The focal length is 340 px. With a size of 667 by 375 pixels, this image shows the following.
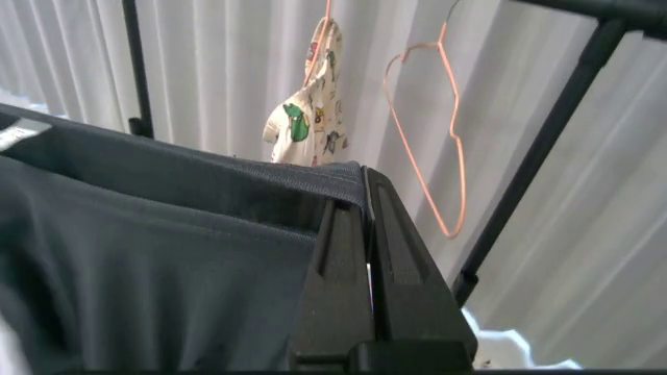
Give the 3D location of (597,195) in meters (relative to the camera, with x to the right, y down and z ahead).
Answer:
(0.734, 0.027, 0.913)

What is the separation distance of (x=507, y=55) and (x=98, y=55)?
6.009 feet

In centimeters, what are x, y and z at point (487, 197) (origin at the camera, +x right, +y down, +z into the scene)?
(49.1, 3.7, 105.1)

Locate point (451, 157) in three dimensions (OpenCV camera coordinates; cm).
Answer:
(38.2, -8.8, 106.0)

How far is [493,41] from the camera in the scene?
0.88 metres

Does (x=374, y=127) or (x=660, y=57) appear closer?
(x=660, y=57)

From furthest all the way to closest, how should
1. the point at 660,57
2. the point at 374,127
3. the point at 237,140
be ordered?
the point at 237,140
the point at 374,127
the point at 660,57

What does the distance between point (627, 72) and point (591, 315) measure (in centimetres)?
73.0

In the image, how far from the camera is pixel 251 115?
4.556 ft

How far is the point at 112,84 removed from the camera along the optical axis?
170.5 centimetres

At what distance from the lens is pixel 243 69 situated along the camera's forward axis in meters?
1.30

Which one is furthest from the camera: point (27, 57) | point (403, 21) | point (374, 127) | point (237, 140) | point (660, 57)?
point (27, 57)

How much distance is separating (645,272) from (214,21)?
63.04 inches

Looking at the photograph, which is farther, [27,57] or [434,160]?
[27,57]

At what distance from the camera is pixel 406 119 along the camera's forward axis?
3.553ft

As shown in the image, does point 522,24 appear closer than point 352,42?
Yes

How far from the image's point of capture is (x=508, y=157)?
0.98 m

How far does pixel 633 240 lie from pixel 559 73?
50.0 centimetres

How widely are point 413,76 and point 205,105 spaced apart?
3.011 feet

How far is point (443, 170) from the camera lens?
3.568 ft

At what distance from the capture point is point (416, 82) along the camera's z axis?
101.9cm

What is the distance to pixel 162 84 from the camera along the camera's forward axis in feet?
5.01

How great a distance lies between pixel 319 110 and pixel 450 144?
1.912 ft
